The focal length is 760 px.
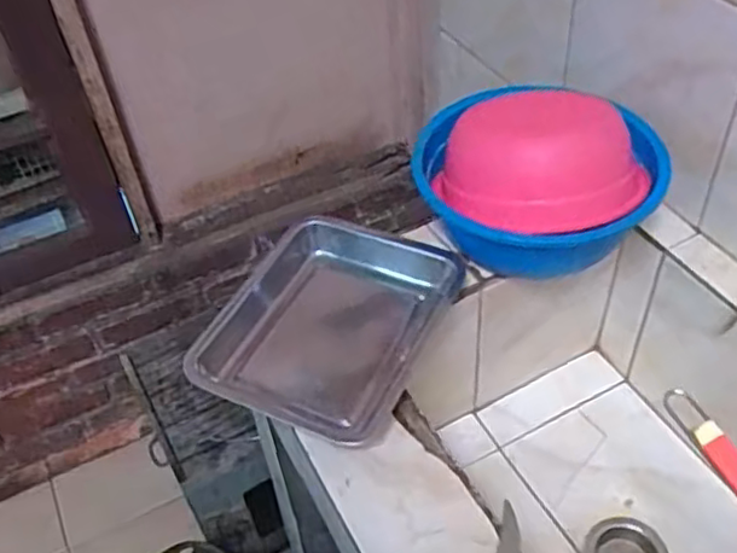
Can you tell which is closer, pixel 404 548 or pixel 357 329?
pixel 404 548

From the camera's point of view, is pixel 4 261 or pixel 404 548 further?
pixel 4 261

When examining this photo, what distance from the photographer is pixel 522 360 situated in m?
1.14

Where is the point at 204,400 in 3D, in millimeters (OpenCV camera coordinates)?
(-294, 223, 1374)

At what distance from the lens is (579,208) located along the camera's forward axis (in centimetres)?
86.9

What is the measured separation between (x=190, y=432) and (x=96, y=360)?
1.114ft

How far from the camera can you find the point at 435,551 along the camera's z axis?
730 mm

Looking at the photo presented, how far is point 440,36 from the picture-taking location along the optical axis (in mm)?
1469

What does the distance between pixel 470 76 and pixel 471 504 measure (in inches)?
37.07

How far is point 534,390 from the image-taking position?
1.19m

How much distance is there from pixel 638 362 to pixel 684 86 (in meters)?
0.41

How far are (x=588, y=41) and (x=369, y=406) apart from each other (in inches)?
24.50

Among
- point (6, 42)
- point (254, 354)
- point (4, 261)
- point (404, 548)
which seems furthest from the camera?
point (4, 261)

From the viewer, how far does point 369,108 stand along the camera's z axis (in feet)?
5.31

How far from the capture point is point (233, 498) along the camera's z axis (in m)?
1.34

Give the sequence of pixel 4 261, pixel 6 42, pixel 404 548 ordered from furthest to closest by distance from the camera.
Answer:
pixel 4 261
pixel 6 42
pixel 404 548

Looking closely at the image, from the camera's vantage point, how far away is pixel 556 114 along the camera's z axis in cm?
95.3

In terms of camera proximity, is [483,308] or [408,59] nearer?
[483,308]

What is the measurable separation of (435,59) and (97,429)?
107.8 centimetres

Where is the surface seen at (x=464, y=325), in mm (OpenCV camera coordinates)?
(126, 64, 1001)

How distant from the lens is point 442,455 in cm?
81.6

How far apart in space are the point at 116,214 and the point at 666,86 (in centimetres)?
100.9

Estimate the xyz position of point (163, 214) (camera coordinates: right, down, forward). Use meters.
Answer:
(-0.408, -0.124, 1.525)
